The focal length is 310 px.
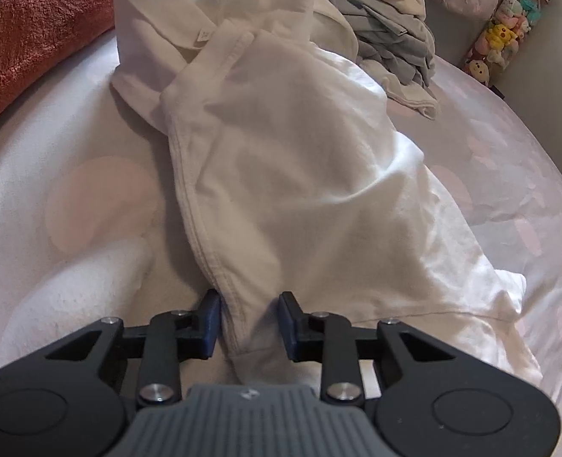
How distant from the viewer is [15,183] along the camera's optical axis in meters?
0.143

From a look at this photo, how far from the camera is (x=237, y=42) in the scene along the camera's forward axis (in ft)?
0.515

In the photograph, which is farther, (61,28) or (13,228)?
(61,28)

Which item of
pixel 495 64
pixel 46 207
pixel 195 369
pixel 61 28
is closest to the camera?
pixel 195 369

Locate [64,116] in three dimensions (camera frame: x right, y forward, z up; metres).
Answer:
(-0.157, 0.183, 0.083)

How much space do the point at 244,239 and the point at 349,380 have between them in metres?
0.083

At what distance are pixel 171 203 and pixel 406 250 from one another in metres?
0.131

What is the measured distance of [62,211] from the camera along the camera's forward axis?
0.148 meters

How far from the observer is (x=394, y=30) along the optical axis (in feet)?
1.154

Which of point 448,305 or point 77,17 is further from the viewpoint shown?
point 77,17

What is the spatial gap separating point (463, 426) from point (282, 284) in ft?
0.316

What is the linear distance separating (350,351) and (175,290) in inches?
4.01

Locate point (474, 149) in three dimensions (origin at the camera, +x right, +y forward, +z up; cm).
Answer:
(29.7, 41.0, 11.7)

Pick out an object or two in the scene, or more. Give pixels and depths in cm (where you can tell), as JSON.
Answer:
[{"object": "rust-coloured blanket", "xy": [1, 35]}, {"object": "polka-dot bedspread", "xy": [513, 201], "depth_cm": 37.3}, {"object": "white garment", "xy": [291, 159], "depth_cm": 14.7}]

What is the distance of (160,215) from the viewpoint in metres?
0.171

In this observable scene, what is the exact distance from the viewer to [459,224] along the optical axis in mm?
183

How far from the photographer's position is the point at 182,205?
0.434 feet

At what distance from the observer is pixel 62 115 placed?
183 mm
